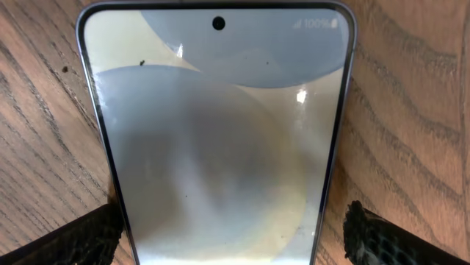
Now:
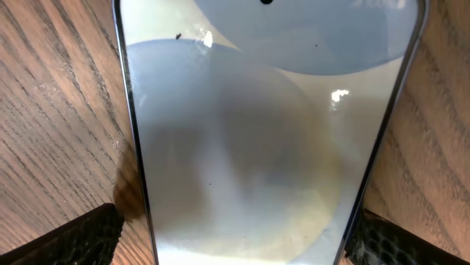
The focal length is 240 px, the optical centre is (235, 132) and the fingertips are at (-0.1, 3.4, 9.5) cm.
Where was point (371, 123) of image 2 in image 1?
[326, 123]
